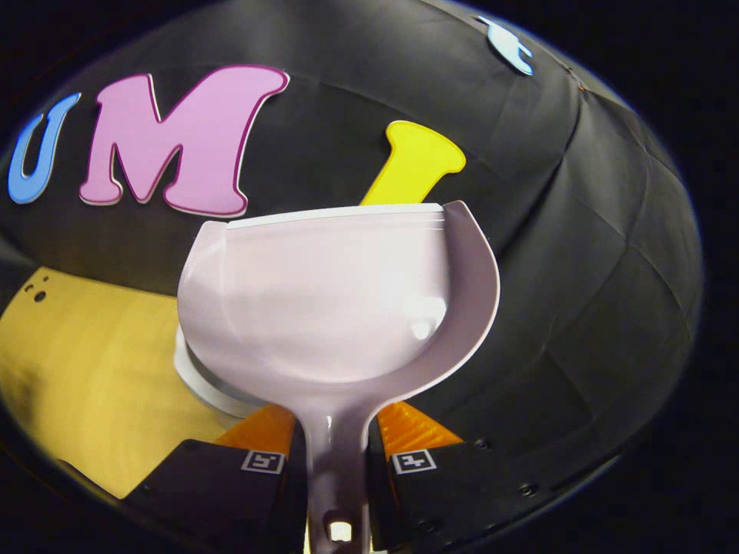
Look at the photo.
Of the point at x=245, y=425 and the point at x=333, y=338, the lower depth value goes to the point at x=245, y=425.
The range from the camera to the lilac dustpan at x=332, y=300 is 154 millimetres.
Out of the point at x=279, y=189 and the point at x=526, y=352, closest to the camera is the point at x=279, y=189.
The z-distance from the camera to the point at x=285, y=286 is 156 millimetres.
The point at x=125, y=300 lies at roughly 342 millimetres from the camera.
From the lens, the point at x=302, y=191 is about 327 millimetres away.
